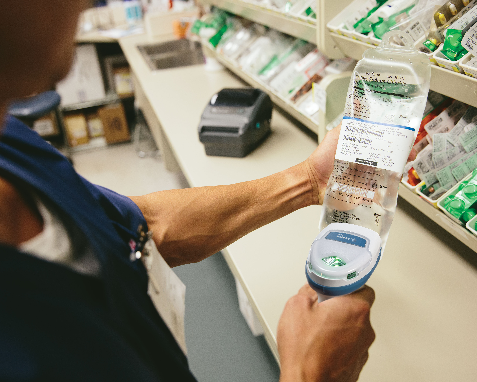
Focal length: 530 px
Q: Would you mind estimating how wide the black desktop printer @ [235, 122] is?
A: 16.8 cm
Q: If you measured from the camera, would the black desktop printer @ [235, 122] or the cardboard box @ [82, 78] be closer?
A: the black desktop printer
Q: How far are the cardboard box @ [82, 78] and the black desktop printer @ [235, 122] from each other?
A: 174.0 cm
